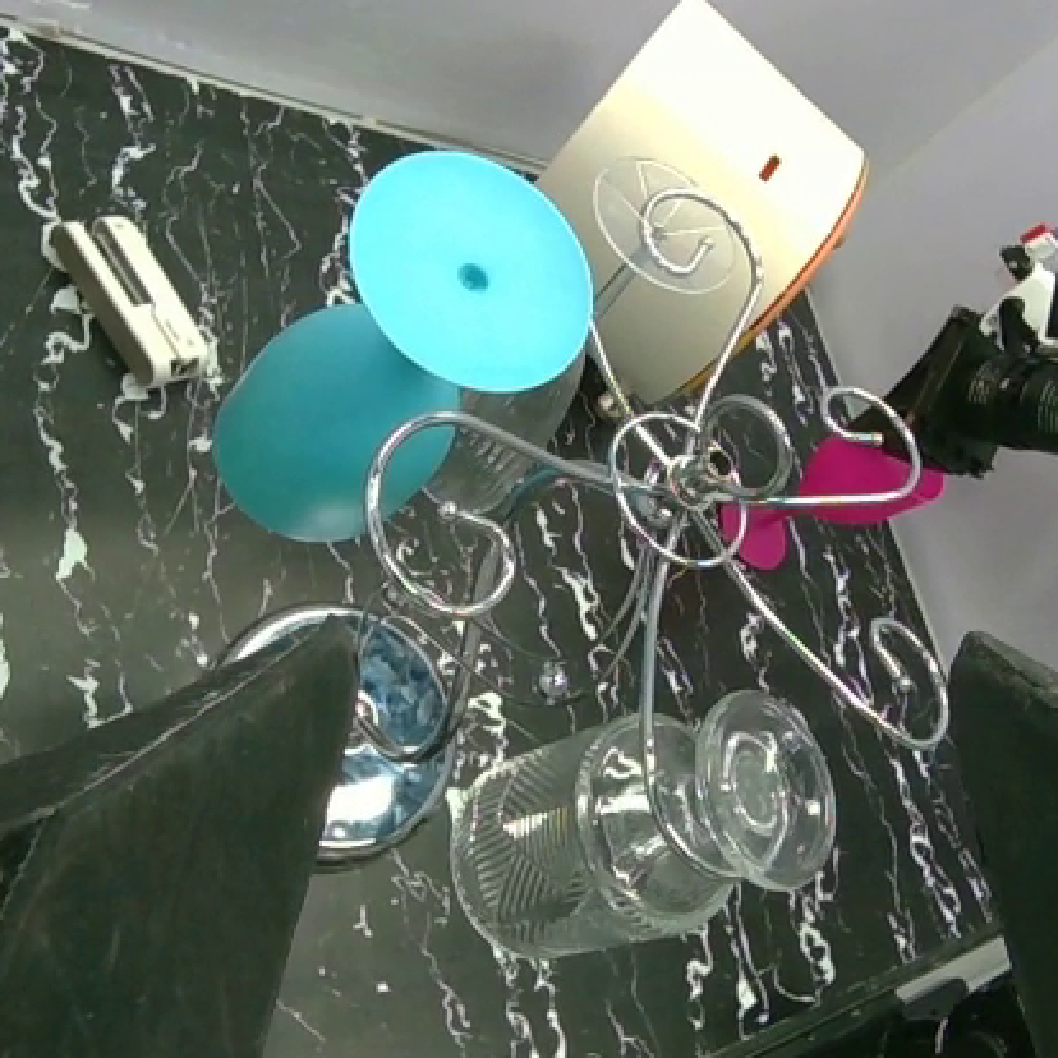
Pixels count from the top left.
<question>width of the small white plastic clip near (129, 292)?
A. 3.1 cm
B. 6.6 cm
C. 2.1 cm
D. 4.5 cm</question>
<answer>D</answer>
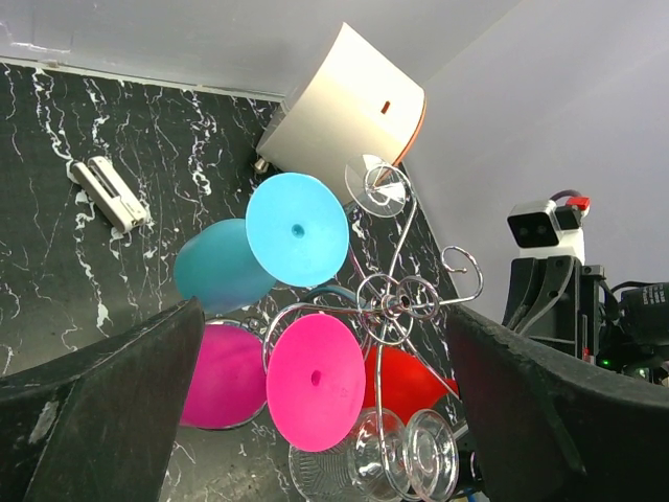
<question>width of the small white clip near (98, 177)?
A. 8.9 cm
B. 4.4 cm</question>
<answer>B</answer>
